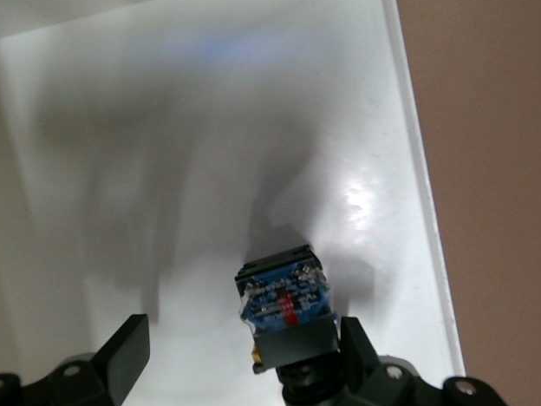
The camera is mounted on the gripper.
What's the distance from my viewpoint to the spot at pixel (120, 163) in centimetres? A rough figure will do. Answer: 17 centimeters
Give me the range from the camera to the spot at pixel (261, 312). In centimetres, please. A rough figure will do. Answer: 13 centimeters
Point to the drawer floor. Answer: (208, 167)
